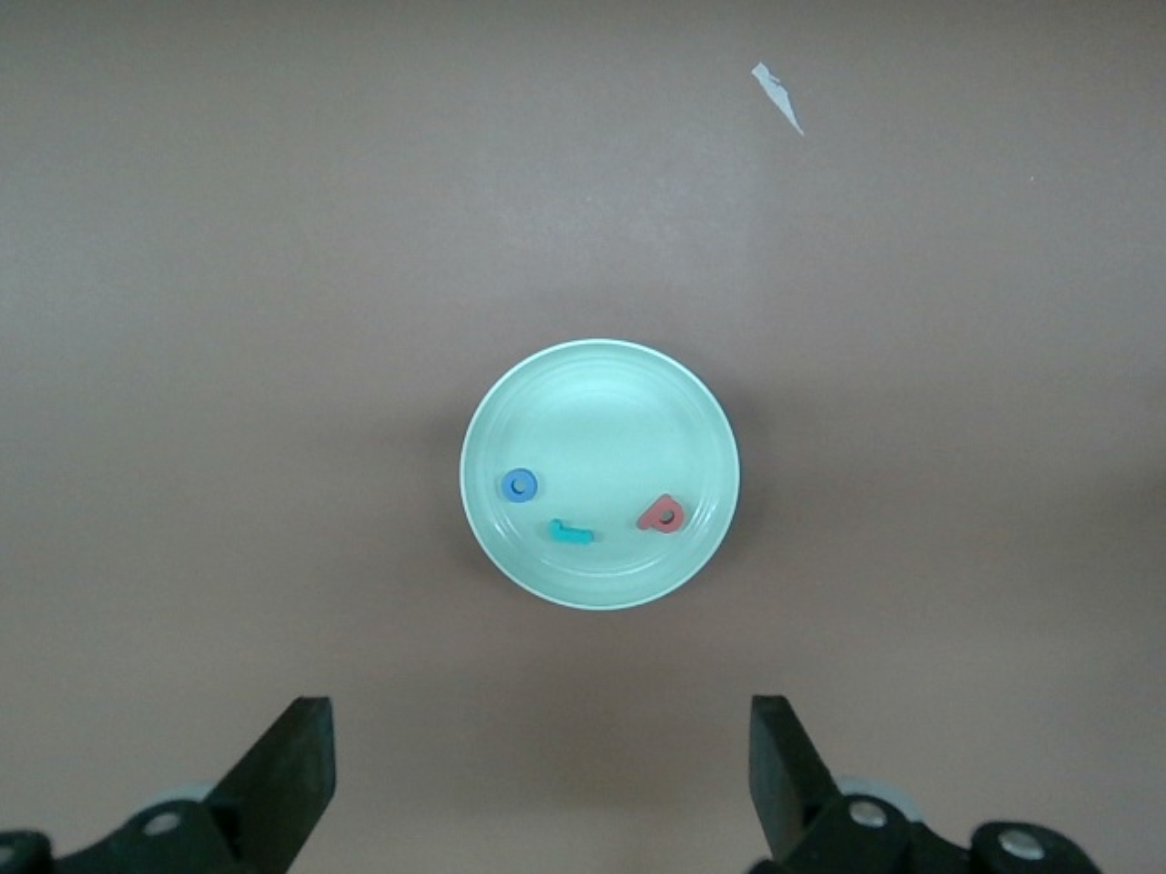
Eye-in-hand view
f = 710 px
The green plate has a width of 20 cm.
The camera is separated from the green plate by 51 cm.
